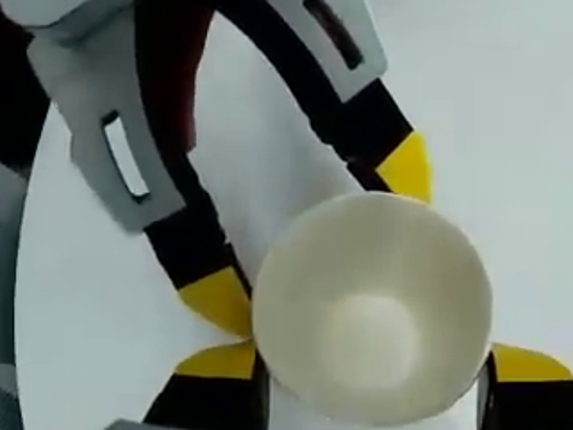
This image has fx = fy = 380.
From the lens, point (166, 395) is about 8 cm away.
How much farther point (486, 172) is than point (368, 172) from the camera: 13 cm.
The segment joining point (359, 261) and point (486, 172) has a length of 19 cm.
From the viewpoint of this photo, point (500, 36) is 33 cm away.
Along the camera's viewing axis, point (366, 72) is 11 cm out.
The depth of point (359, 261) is 11 cm.
